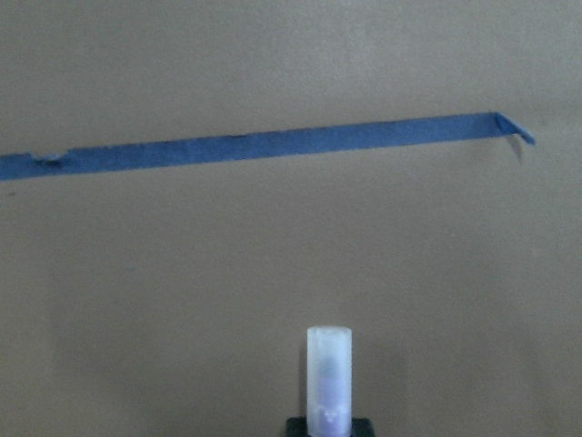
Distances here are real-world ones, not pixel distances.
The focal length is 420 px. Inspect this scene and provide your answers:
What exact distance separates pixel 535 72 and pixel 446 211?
6.6 cm

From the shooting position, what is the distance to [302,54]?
0.546ft

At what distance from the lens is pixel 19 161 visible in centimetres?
16.4

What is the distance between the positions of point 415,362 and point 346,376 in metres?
0.038

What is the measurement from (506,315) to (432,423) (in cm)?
5.1

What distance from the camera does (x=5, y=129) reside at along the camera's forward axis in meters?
0.164

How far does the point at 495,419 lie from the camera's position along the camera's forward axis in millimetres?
162

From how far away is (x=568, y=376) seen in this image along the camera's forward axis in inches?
6.41

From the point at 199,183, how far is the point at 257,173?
0.023 m

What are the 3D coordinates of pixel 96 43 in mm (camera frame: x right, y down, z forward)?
(-77, -69, 166)

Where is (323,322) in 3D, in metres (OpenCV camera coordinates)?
(0.012, 0.041, 0.163)

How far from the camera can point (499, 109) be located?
0.166m

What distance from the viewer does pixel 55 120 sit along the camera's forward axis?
0.165 meters

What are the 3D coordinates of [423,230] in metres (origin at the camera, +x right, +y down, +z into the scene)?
(0.051, 0.005, 0.164)

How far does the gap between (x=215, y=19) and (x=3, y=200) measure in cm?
10.9

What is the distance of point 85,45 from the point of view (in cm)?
16.6

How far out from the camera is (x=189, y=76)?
16.6 cm

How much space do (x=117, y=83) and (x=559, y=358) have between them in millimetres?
204
